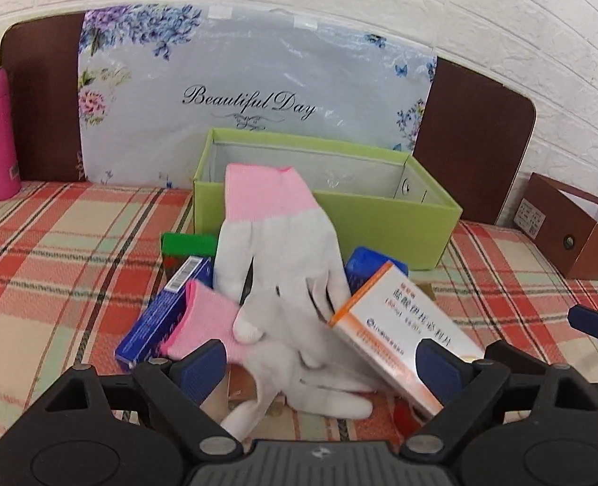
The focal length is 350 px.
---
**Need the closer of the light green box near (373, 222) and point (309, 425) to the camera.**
point (309, 425)

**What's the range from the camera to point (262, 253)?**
11 inches

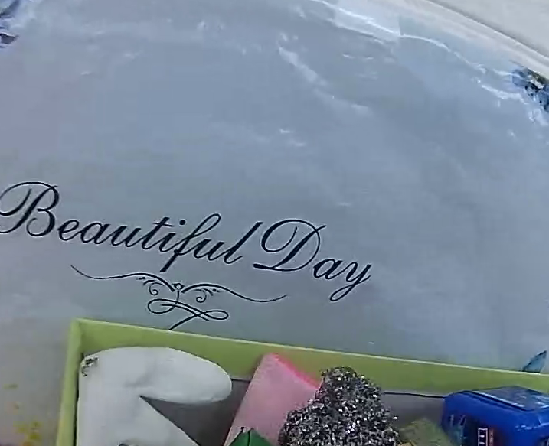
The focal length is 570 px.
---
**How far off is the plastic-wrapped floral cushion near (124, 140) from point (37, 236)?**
2 inches

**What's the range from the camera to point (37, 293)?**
10 inches

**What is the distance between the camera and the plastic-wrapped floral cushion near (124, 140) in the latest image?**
9 inches

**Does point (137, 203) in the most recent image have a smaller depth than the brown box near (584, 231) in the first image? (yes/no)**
yes

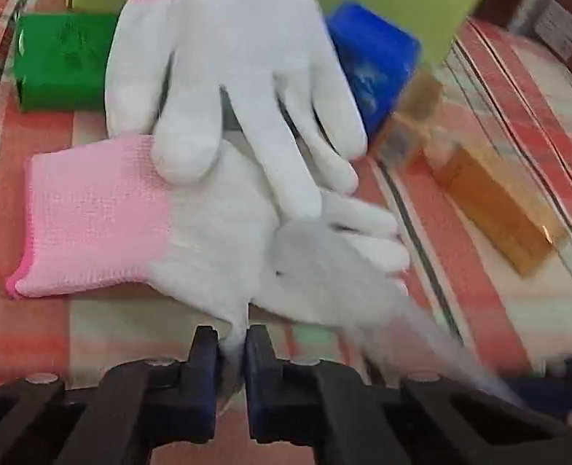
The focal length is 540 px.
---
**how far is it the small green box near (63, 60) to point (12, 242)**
4 inches

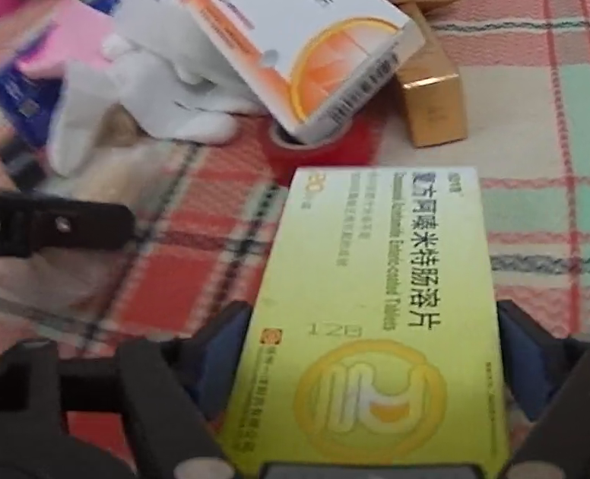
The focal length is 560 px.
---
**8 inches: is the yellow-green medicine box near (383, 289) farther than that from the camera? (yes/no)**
no

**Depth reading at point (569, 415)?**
3 inches

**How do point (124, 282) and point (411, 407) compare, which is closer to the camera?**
point (411, 407)

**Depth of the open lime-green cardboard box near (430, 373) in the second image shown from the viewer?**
11 inches

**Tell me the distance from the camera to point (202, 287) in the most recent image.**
8 inches

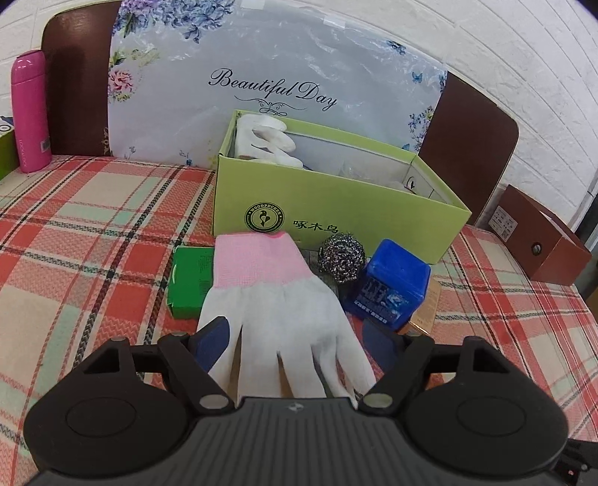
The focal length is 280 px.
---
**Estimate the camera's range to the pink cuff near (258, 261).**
8 inches

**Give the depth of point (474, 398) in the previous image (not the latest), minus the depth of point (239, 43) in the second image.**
-4 inches

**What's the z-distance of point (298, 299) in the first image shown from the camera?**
10 inches

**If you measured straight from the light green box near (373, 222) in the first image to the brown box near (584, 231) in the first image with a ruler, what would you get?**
15 inches

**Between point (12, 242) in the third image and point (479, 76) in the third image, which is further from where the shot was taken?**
point (479, 76) in the third image

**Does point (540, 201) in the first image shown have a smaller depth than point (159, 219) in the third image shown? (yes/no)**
no

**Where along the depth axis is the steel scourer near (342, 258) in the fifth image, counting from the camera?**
9 inches

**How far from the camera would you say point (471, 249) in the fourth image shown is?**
6 inches

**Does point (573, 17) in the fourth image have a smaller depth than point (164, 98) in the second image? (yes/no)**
no

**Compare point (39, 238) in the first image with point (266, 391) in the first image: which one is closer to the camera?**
point (266, 391) in the first image

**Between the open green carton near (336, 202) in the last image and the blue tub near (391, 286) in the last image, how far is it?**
4 inches

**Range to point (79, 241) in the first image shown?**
13 inches

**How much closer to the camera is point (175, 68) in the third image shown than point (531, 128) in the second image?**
2 inches

